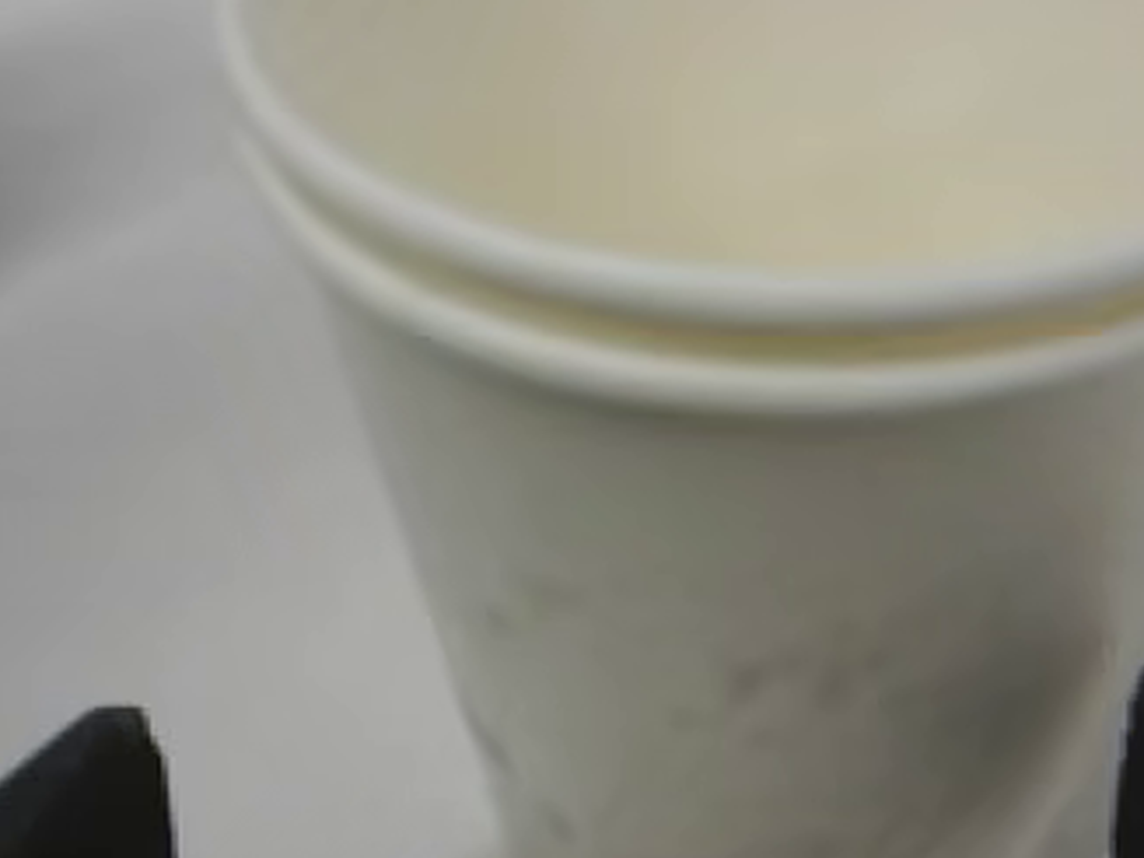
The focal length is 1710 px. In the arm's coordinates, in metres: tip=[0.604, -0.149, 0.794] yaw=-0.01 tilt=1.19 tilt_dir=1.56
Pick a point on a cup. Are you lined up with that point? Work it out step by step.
Cup: at (806, 145)
Going straight down, the gripper lands at: (645, 802)
Offset right in the picture ≈ 0.014 m
Offset up in the picture ≈ 0.054 m
Picture right, in the arm's axes = (cos(yaw), sin(yaw)) = (cos(-0.01), sin(-0.01)) = (1.000, -0.010)
Picture up, in the arm's axes = (-sin(yaw), cos(yaw)) = (0.010, 1.000)
Move = offset right * picture right + offset up * picture up = 0.014 * (1.000, -0.010) + 0.054 * (0.010, 1.000) = (0.015, 0.054) m
Target = tip + move = (0.604, -0.149) + (0.015, 0.054) = (0.619, -0.095) m
Distance to move = sqrt(0.015^2 + 0.054^2) = 0.056 m
Lined up (within 0.02 m)? 0.056 >= 0.02, so no
